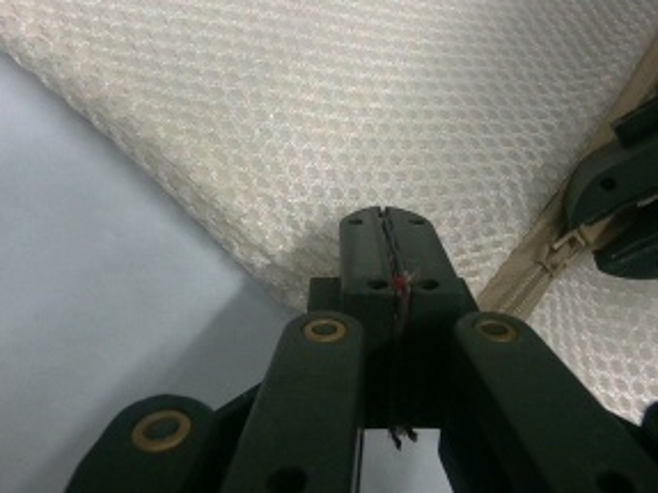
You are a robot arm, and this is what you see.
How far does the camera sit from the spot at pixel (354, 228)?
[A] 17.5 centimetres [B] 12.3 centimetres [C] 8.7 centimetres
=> C
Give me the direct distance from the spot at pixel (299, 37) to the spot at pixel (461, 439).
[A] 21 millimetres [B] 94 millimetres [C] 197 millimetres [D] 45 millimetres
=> B
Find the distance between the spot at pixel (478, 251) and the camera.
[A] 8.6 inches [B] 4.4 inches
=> B
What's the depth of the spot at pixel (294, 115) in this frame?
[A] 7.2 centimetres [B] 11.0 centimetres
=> B
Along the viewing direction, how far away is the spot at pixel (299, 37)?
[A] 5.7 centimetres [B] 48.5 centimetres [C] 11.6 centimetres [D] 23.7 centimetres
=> C
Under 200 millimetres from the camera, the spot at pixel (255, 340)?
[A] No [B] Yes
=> B
